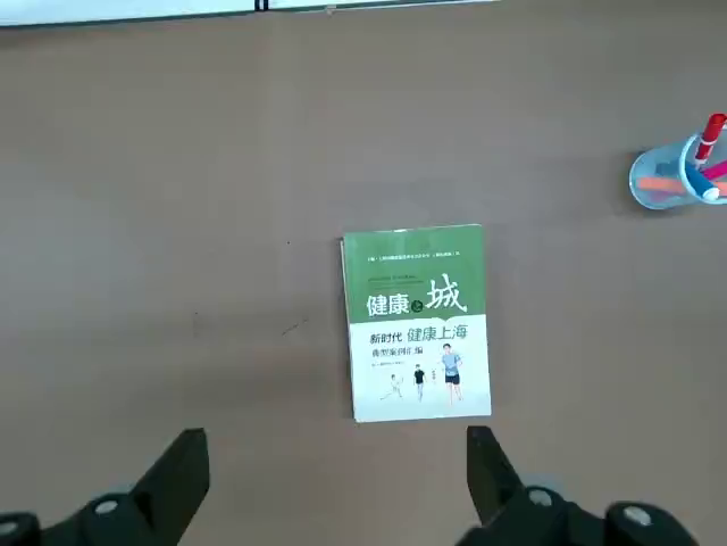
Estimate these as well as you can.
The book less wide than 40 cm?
yes
